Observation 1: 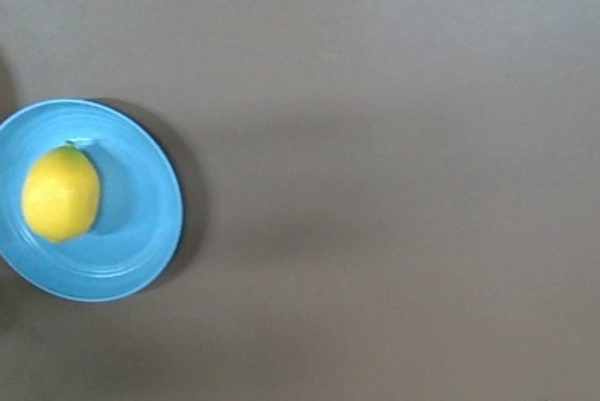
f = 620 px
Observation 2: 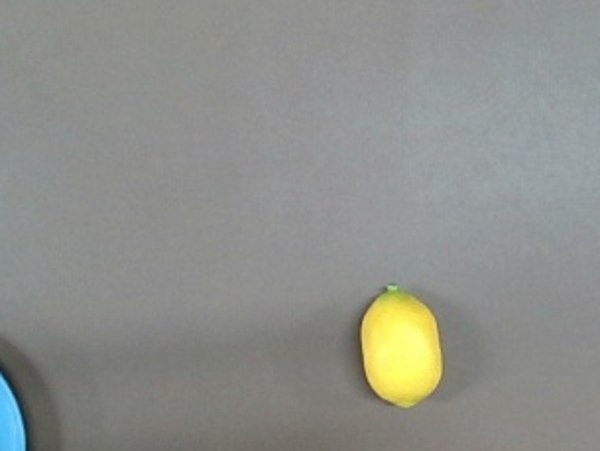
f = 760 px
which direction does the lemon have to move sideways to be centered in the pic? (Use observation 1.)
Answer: right
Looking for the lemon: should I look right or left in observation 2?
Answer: right
